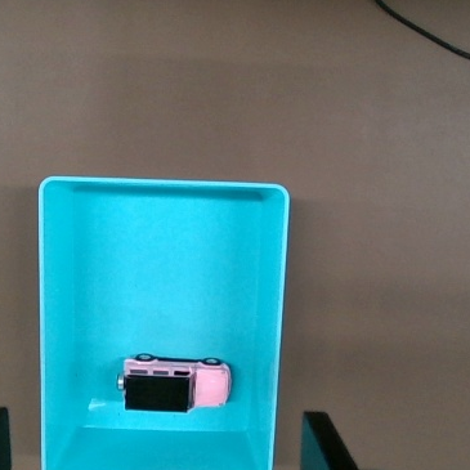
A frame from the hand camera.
Measured along the approach axis, the fingertips are short of the turquoise bin at column 159, row 267 by 43 cm.
For alignment with the turquoise bin at column 159, row 267, the direction of travel is left.
